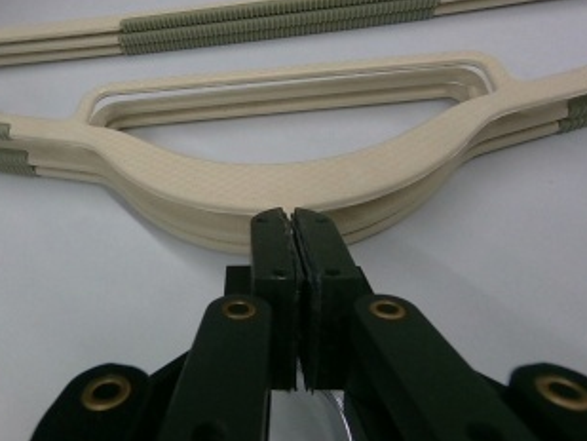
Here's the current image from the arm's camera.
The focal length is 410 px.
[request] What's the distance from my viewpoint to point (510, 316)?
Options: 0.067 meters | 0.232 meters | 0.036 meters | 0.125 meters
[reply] 0.125 meters
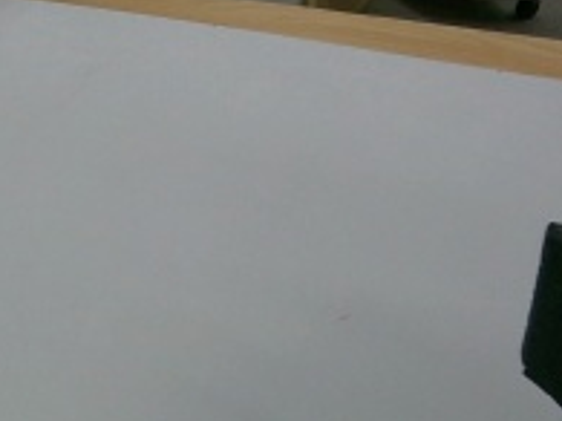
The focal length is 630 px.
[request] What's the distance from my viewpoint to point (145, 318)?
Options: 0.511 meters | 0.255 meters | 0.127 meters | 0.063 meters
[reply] 0.255 meters
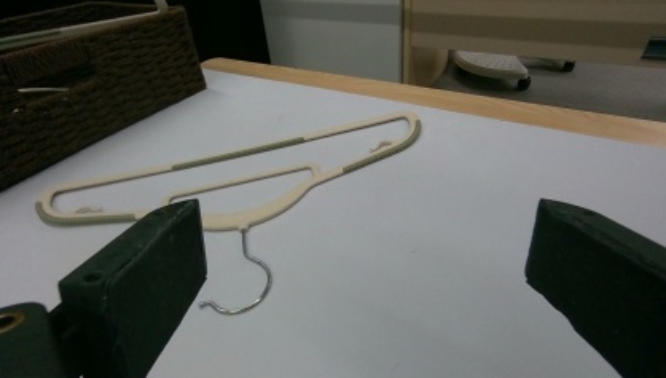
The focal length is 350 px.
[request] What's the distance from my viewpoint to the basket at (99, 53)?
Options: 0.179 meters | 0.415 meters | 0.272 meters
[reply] 0.415 meters
